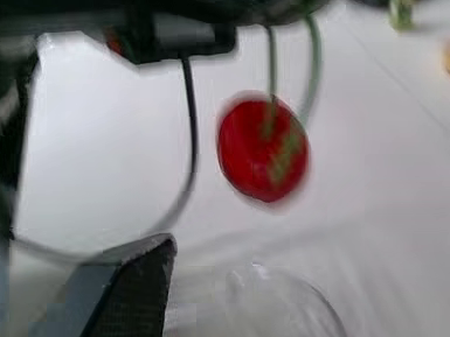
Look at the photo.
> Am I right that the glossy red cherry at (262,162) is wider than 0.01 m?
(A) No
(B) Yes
(B) Yes
